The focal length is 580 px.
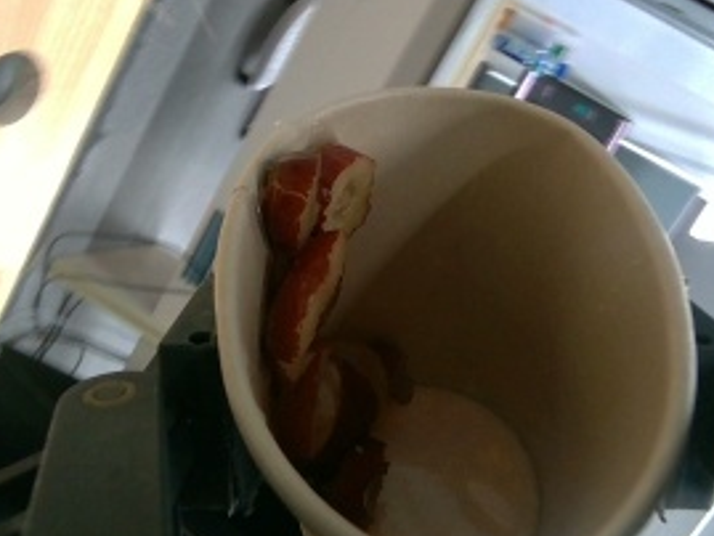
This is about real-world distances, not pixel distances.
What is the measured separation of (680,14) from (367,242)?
143.9 cm

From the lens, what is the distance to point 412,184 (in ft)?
0.369

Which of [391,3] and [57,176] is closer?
[57,176]

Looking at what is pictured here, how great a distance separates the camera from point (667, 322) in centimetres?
7.6

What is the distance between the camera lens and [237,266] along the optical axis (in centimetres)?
7.6

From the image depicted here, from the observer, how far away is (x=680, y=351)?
0.239 ft

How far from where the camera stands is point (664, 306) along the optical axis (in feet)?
0.253

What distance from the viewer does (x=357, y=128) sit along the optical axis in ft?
0.310

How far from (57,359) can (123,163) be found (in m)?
0.639

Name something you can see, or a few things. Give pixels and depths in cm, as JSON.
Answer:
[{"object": "cup", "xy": [505, 330], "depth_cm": 13.3}]

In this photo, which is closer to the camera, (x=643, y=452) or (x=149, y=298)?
(x=643, y=452)

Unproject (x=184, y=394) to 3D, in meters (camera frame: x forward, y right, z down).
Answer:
(0.077, -0.023, 0.017)

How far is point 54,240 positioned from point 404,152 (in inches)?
64.94

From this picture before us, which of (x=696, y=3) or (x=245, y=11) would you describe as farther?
(x=245, y=11)

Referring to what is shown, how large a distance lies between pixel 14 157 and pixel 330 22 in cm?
116.7

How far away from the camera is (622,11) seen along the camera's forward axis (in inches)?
49.75

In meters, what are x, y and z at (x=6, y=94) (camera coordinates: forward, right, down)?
(0.354, -0.214, -0.107)

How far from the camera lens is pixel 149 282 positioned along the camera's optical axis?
1.708 meters
